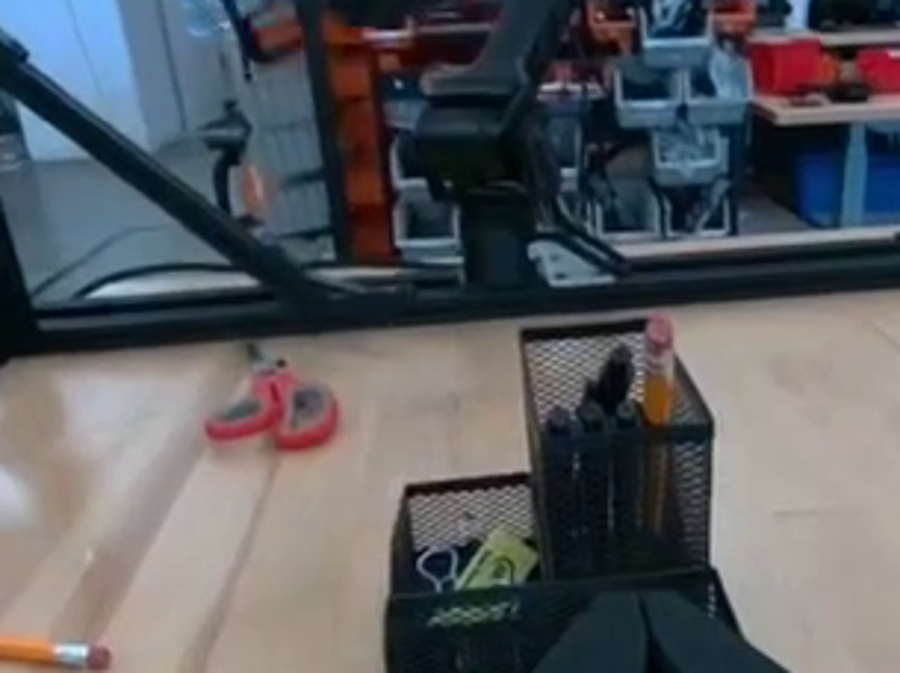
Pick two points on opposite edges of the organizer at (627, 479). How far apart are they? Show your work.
Actual span: about 5.2 cm
Edges: (533, 455), (712, 439)
Span in pixels = sqrt((712 - 533)^2 + (455 - 439)^2) = 180 px
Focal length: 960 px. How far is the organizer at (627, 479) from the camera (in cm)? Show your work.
Depth = focal length * actual span / span in pixels = 960 * 5.2 / 180 = 27.7 cm
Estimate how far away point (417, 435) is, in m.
0.514
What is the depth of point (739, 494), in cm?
43.9
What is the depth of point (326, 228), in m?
2.431
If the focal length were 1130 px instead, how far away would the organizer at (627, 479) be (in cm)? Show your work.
Depth = focal length * actual span / span in pixels = 1130 * 5.2 / 180 = 32.6 cm
